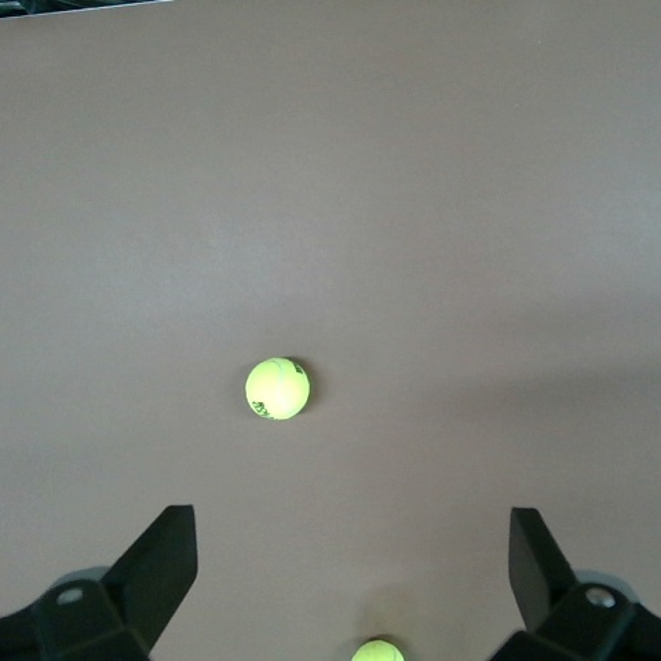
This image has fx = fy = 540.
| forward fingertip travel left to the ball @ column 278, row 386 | 0.411m |
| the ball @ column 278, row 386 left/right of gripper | left |
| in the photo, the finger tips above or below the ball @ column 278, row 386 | below |
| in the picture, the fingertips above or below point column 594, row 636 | above |
